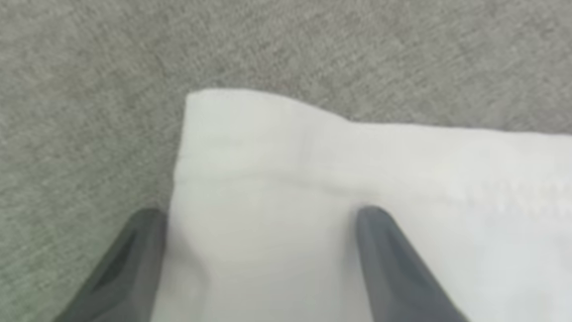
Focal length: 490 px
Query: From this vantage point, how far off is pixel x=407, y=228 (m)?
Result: 0.113 m
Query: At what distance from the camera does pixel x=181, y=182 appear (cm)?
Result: 10.8 cm
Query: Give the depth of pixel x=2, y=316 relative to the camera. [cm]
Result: 10.0 cm
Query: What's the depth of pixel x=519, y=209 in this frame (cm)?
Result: 11.5 cm
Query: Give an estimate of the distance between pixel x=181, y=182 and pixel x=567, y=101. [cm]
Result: 9.7 cm
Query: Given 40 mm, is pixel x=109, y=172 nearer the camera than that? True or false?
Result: false
